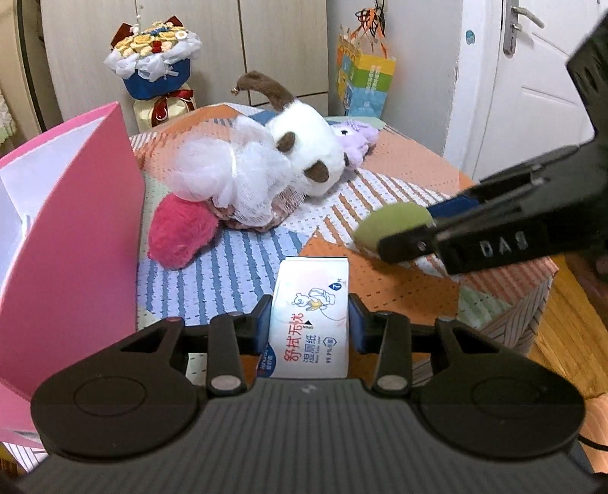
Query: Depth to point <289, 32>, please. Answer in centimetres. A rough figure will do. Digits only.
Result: 86
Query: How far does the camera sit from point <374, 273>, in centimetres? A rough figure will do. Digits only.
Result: 20
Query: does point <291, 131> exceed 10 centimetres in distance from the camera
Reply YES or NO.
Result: YES
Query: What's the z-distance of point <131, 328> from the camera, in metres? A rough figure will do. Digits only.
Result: 0.15
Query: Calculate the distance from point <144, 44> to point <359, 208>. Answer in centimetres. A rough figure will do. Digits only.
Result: 68
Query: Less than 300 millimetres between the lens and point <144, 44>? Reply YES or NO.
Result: NO
